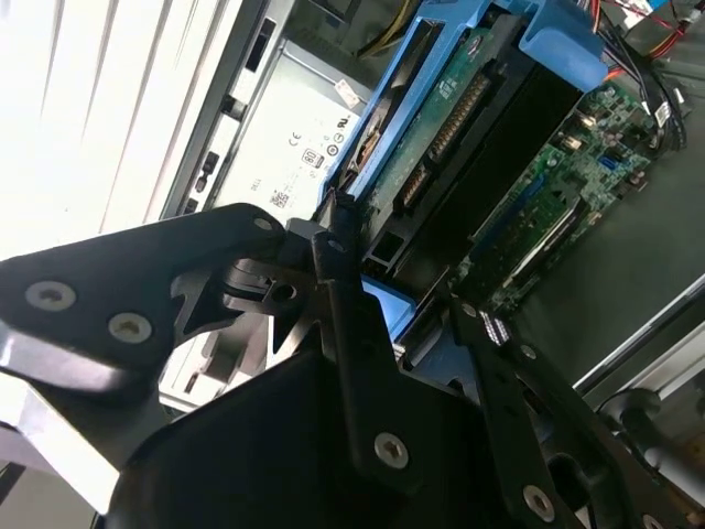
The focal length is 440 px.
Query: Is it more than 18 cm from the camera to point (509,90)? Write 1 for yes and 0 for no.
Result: 0
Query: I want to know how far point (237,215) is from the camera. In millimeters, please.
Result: I'd estimate 107 mm.
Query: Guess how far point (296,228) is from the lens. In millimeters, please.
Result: I'd say 125 mm.
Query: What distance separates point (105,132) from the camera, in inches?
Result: Around 16.4 in.
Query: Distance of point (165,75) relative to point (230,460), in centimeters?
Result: 41.1 cm or so.
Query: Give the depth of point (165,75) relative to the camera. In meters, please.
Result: The camera is 0.390 m from point (165,75).
